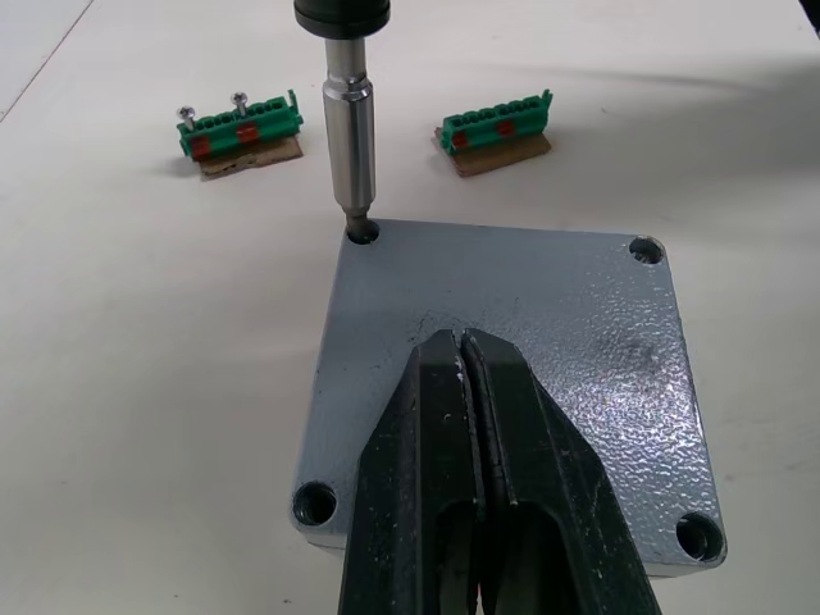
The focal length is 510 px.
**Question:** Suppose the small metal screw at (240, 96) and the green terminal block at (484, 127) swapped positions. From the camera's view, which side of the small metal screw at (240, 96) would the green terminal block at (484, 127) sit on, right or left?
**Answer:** Left.

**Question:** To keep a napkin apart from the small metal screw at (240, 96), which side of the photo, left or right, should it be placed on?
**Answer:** Right.

